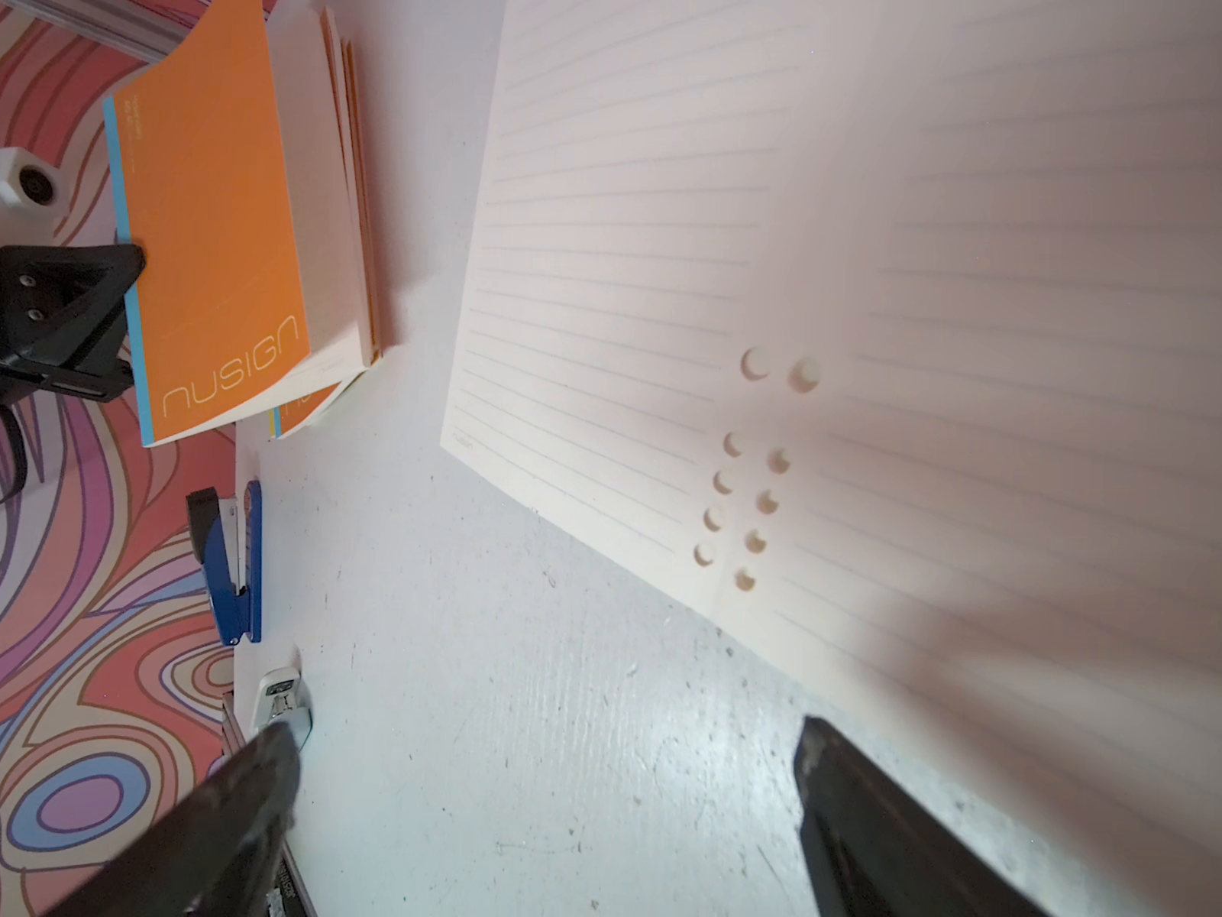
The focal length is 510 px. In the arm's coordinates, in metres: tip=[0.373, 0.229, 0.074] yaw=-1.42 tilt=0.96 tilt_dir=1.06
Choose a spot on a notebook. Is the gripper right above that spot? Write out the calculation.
Notebook: pixel (235, 166)
Going straight down, the gripper lands at: (729, 675)
Offset right in the image ≈ -0.239 m
Offset up in the image ≈ 0.206 m
Image right, in the arm's axes = (cos(yaw), sin(yaw)) = (cos(-1.42), sin(-1.42)) = (0.150, -0.989)
Image up, in the arm's axes = (-sin(yaw), cos(yaw)) = (0.989, 0.150)
Move = offset right · image right + offset up · image up = -0.239 · (0.150, -0.989) + 0.206 · (0.989, 0.150) = (0.168, 0.267) m
Goal = tip + move = (0.373, 0.229) + (0.168, 0.267) = (0.541, 0.496) m
Length of the move = √(0.168² + 0.267²) = 0.315 m
Lined up (within 0.02 m)? 0.315 ≥ 0.02, so no
